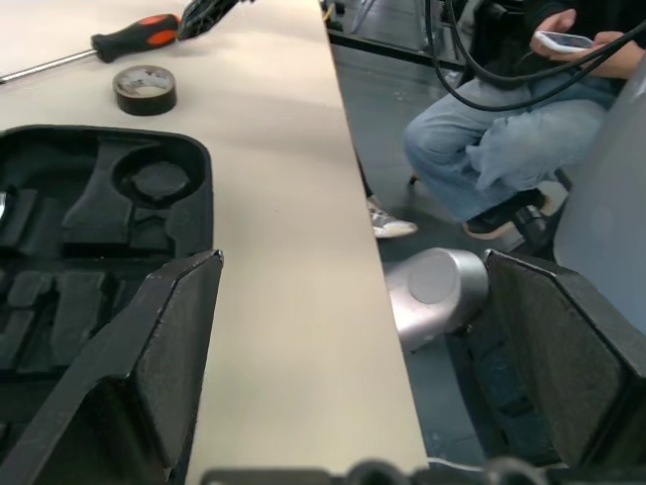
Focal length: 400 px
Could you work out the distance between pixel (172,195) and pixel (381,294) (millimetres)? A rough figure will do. Approx. 147 millimeters.
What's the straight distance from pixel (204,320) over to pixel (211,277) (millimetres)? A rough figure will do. Approx. 11 millimeters.
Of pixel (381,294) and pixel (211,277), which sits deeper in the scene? Pixel (381,294).
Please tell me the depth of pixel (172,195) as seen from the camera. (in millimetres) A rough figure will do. Approx. 254 millimeters.
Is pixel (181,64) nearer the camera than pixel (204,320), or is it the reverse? Pixel (204,320).
